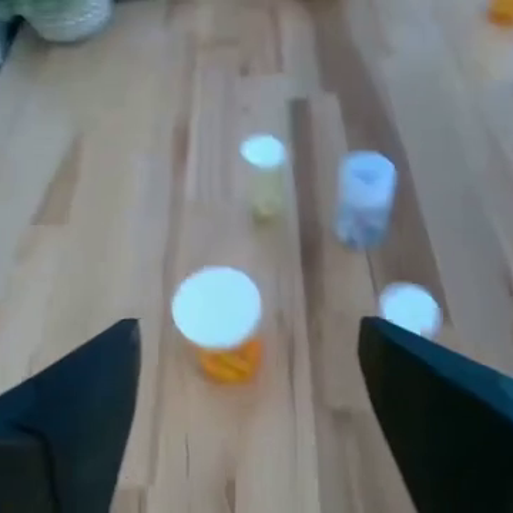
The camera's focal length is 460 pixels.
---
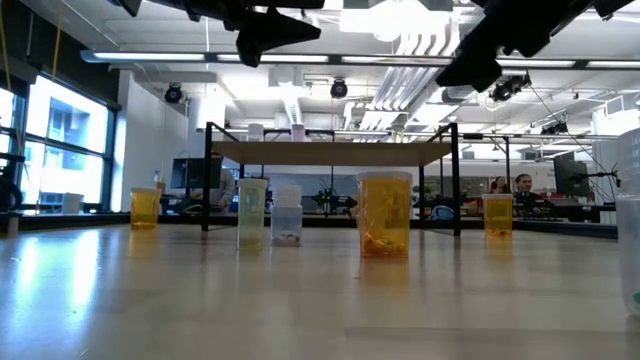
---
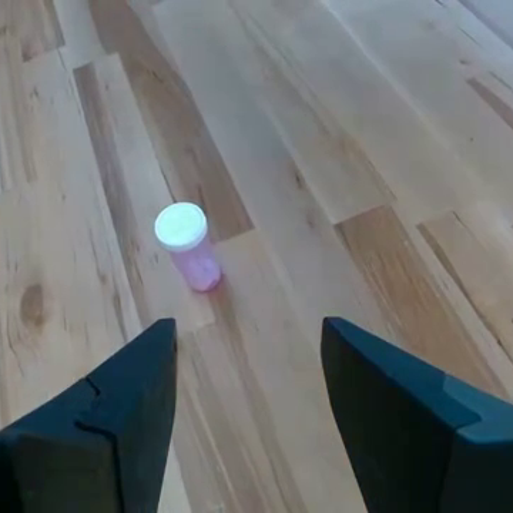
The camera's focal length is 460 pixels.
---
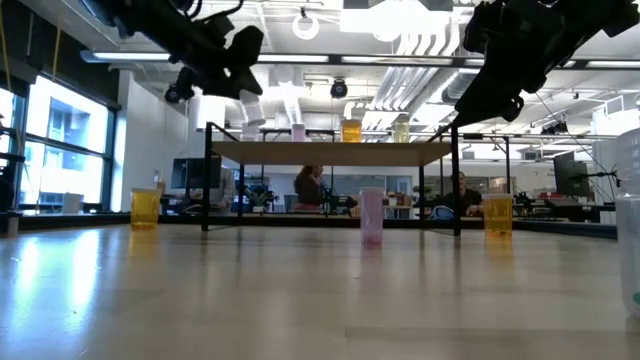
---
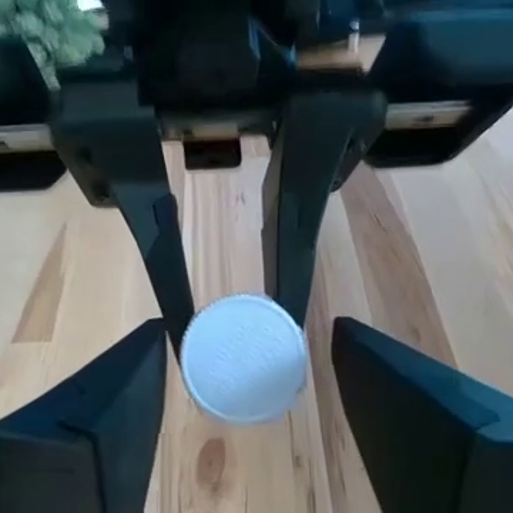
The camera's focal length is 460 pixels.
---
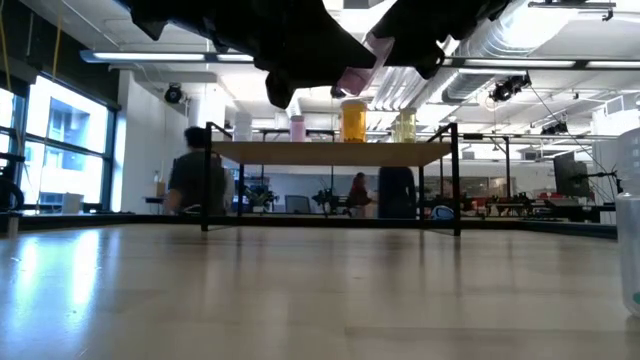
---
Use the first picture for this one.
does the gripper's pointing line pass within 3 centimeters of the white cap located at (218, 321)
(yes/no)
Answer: no
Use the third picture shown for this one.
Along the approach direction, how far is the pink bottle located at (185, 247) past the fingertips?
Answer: 12.4 centimeters
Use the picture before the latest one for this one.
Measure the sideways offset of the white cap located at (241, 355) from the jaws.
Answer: 0.4 centimeters left
